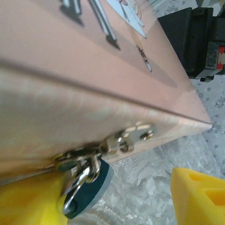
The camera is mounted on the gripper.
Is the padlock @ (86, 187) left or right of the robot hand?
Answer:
Pretty sure it's left.
